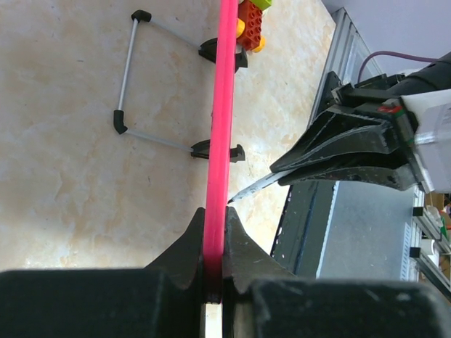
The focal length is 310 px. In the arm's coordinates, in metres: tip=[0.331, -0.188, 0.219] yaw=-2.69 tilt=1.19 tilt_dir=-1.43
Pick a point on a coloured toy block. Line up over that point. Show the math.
Coloured toy block: pixel (253, 41)
Spot straight below the gripper: (88, 228)
Gap right in the image ≈ 0.210 m
Gap up in the image ≈ 0.286 m
Image right, in the arm's axes = (cos(yaw), sin(yaw)) = (cos(-2.69), sin(-2.69)) = (-0.900, -0.436)
Image up, in the arm's axes = (-sin(yaw), cos(yaw)) = (0.436, -0.900)
Move = gap right × image right + gap up × image up = 0.210 × (-0.900, -0.436) + 0.286 × (0.436, -0.900) = (-0.064, -0.349) m
Goal = tip + move = (0.331, -0.188) + (-0.064, -0.349) = (0.267, -0.537) m
Length of the move = √((-0.064)² + (-0.349)²) = 0.355 m
Lined up to begin with (within 0.02 m)? 0.355 ≥ 0.02, so no
